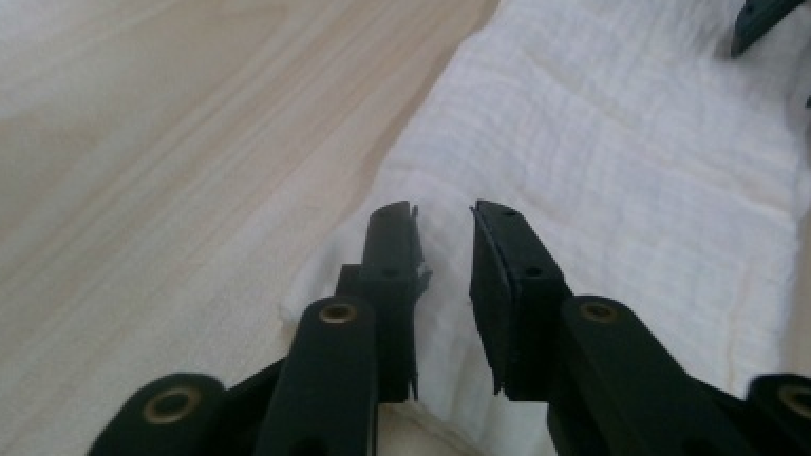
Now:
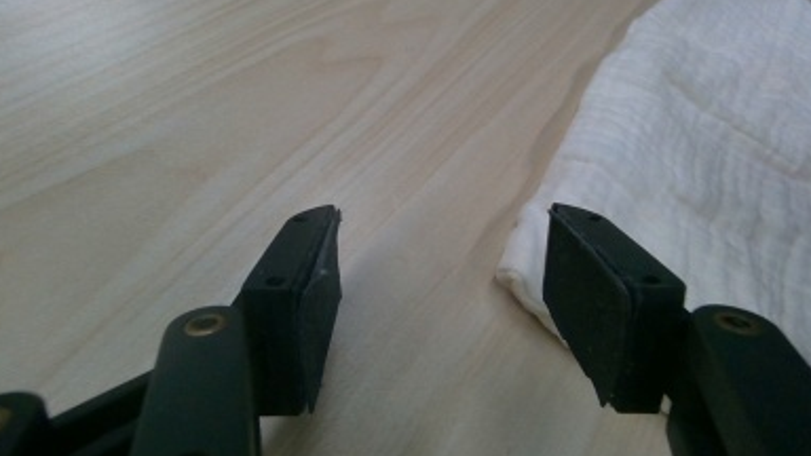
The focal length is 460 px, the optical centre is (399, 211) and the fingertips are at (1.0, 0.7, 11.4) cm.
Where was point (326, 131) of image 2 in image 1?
[227, 86]
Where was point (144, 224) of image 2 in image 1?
[30, 192]
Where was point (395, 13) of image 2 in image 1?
out of view
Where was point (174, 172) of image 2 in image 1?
[60, 136]
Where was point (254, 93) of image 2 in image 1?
[148, 50]
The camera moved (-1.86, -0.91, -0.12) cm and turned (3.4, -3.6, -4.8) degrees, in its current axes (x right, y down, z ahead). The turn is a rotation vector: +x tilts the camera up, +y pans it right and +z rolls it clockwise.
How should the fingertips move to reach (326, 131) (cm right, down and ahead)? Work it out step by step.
Match in image 1: (227, 86)
Lens distortion: small
Without the rotation = (227, 86) rotated by (-3.4, 3.6, 4.8) degrees = (271, 105)
Parallax in x = 271 − 326 = -55 px
Pixels from centre = 271 − 399 = -128 px
Depth = (focal length × move right − pixels from centre × move ahead) / parallax = (460 × (-1.86) − (-128) × (-0.12)) / (-55) = (-855.6 − 15.36) / (-55) = -870.96 / (-55) = 15.8 cm
Right of the camera = (x − centre x) × depth / focal length = (326 − 399) × 15.8 / 460 = -2.5 cm
Down from the camera = (y − centre y) × depth / focal length = (131 − 211) × 15.8 / 460 = -2.7 cm
Offset = (right, down, depth) − fingertips = (-2.5, -2.7, 15.8) − (1.0, 0.7, 11.4) = (-3.5, -3.4, 4.4) cm
Between the fingers? no
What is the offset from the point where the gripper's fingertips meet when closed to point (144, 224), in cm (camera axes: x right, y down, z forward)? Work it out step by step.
Match in image 1: (30, 192)
Lens distortion: small
Without the rotation = (30, 192) rotated by (-3.4, 3.6, 4.8) degrees = (78, 191)
Parallax in x = 78 − 144 = -66 px
Pixels from centre = 78 − 399 = -321 px
Depth = (focal length × move right − pixels from centre × move ahead) / parallax = (460 × (-1.86) − (-321) × (-0.12)) / (-66) = (-855.6 − 38.52) / (-66) = -894.12 / (-66) = 13.5 cm
Right of the camera = (x − centre x) × depth / focal length = (144 − 399) × 13.5 / 460 = -7.5 cm
Down from the camera = (y − centre y) × depth / focal length = (224 − 211) × 13.5 / 460 = 0.4 cm
Offset = (right, down, depth) − fingertips = (-7.5, 0.4, 13.5) − (1.0, 0.7, 11.4) = (-8.5, -0.3, 2.1) cm
Between the fingers? no
